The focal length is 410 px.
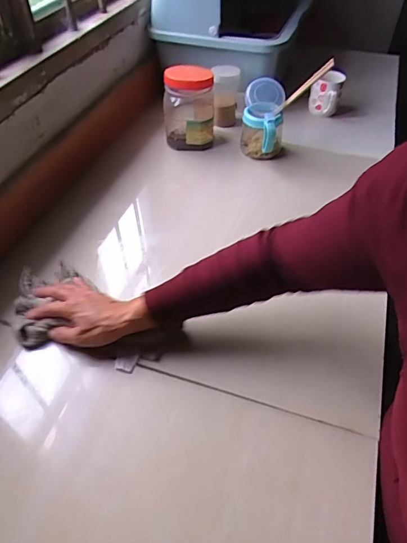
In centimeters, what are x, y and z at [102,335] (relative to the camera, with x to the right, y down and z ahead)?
(-12.4, 7.9, 50.5)

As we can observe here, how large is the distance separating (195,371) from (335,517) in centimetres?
21.7

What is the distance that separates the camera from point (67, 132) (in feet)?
2.517

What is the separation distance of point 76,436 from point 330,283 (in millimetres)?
327

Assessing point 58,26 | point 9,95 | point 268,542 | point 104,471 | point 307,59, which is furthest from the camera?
point 307,59

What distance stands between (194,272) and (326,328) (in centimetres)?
19.4

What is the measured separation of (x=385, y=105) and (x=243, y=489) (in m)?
1.051

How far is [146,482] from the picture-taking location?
1.424 feet

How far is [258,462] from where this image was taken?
446mm

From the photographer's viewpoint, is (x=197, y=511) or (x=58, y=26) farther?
(x=58, y=26)

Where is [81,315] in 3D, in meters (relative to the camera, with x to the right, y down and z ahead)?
(-0.153, 0.055, 0.515)

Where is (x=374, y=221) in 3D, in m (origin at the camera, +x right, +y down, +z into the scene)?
(0.114, -0.033, 0.273)

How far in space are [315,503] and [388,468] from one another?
3.37 inches

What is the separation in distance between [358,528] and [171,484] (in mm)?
189

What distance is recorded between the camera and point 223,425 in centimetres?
47.1

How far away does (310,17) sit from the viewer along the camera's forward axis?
110.7 centimetres

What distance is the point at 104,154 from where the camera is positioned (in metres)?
0.936

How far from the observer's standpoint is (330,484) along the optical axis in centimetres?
43.1

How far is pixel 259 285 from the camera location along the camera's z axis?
50.2cm

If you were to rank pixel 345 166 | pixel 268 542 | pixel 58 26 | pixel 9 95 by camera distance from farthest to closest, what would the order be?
pixel 345 166 → pixel 58 26 → pixel 9 95 → pixel 268 542

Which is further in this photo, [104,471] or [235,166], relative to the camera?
[235,166]

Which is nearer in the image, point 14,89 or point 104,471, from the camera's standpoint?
point 104,471

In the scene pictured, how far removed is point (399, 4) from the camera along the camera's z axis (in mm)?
1583
